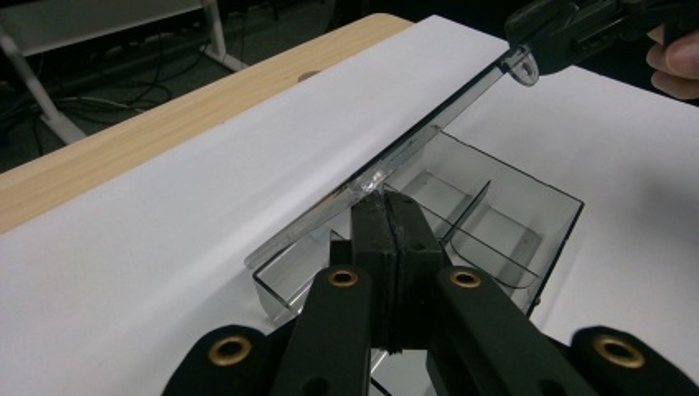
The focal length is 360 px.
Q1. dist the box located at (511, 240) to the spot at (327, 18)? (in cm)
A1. 231.1

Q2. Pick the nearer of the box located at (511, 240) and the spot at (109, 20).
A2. box located at (511, 240)

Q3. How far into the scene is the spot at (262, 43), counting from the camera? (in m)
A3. 1.974

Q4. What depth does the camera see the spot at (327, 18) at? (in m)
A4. 2.250

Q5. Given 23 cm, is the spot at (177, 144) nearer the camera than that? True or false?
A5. false

